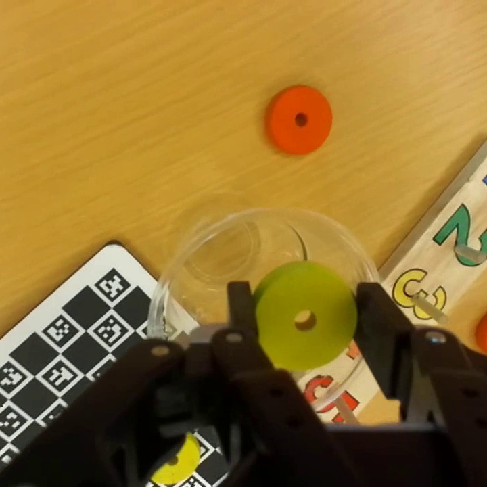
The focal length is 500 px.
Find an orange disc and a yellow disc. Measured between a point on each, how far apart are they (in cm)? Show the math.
Orange disc: at (299, 120), depth ≈ 27.8 cm
Yellow disc: at (305, 345), depth ≈ 16.7 cm
Difference in the image plane ≈ 10.6 cm
Depth difference = 27.8 - 16.7 = 11.1 cm
Straight-line distance = √(difference in the image plane² + depth difference²) = √(10.6² + 11.1²) = 15.3 cm
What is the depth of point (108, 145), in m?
0.270
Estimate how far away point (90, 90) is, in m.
0.260
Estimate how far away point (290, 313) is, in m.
0.166
